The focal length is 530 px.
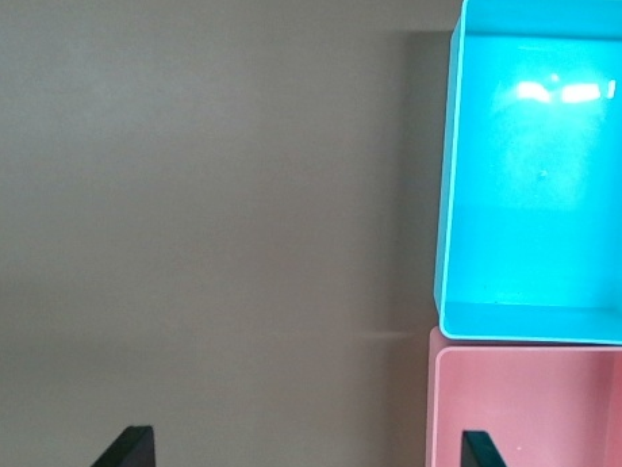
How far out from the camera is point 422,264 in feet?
1.938

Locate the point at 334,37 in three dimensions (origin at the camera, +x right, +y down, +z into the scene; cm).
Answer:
(2.6, -21.0, 56.7)

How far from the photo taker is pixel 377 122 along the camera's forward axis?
575 mm

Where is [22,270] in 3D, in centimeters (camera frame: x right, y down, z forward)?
(-33.4, 4.3, 62.6)

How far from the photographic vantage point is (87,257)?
618 mm

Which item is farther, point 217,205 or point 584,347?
point 217,205

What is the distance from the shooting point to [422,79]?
1.854 feet

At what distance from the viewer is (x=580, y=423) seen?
1.972 ft

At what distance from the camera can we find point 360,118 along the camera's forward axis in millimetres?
575

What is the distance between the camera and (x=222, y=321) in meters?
0.616

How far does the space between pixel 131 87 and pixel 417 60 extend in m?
0.312

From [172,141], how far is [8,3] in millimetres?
223

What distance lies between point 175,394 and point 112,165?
276 mm

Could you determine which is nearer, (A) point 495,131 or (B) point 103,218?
(A) point 495,131

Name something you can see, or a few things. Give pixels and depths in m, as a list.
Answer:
- blue bin [452,168]: 0.484 m

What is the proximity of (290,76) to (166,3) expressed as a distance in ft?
0.496

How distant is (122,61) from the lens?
587mm

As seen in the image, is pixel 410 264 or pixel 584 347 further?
pixel 410 264
